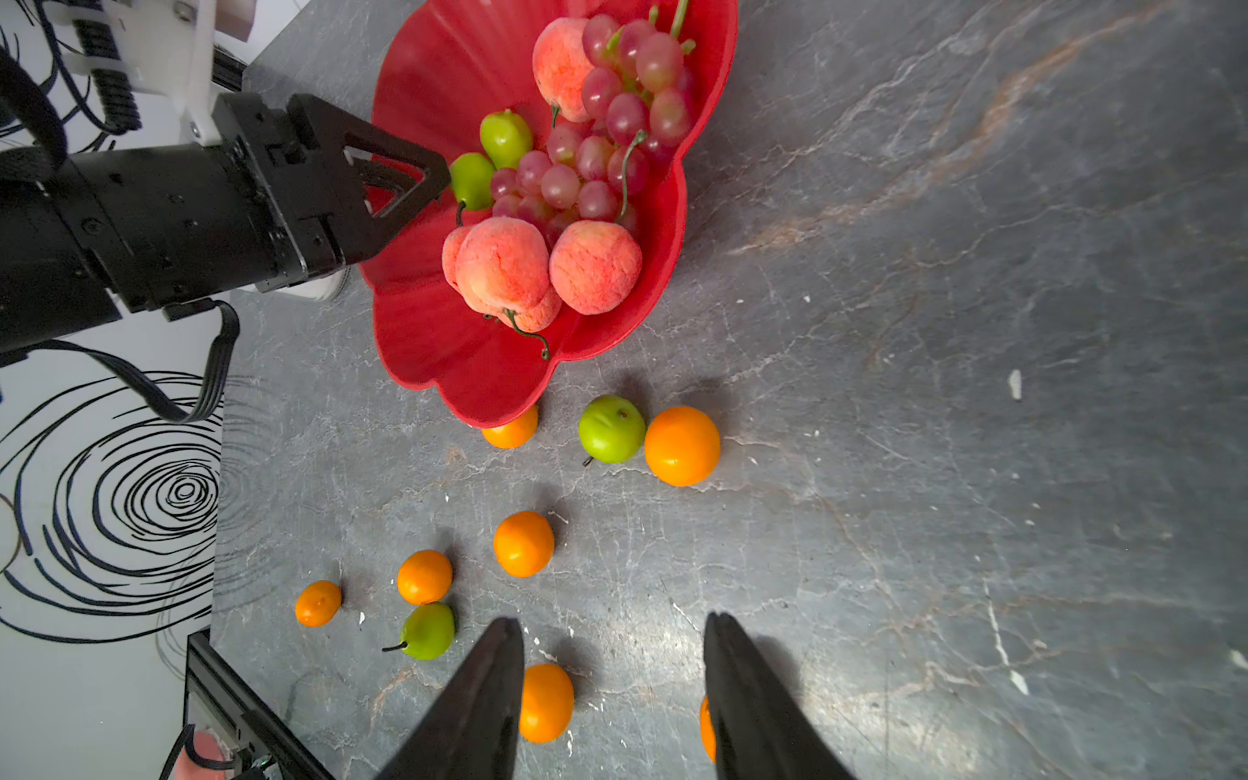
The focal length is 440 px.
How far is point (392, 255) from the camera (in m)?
0.29
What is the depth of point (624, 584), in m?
0.22
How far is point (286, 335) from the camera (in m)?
0.46
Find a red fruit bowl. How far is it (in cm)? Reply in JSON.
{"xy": [457, 69], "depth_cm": 27.3}
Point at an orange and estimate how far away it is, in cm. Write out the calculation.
Pixel: (682, 437)
Endpoints: (670, 483), (695, 409)
Span in the image = sqrt((695 - 670)**2 + (483 - 409)**2) = 78 px
Actual span ~ 3.1 cm
Depth = focal length * actual span / span in the image = 440 * 3.1 / 78 = 17.5 cm
